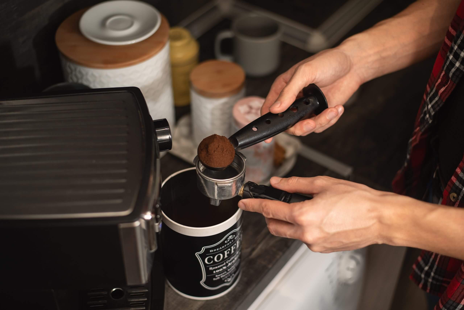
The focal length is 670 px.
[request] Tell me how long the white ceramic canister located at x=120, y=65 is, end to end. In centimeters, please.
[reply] Somewhere around 17.6 cm.
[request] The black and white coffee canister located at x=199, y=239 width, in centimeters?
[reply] I'd estimate 10.0 cm.
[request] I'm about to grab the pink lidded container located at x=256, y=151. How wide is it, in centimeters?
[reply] It's about 6.4 cm across.
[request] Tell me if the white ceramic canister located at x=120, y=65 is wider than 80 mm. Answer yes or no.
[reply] Yes
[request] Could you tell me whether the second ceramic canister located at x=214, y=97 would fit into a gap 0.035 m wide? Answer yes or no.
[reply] No
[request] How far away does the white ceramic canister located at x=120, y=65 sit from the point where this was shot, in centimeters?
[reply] Approximately 91.6 cm.
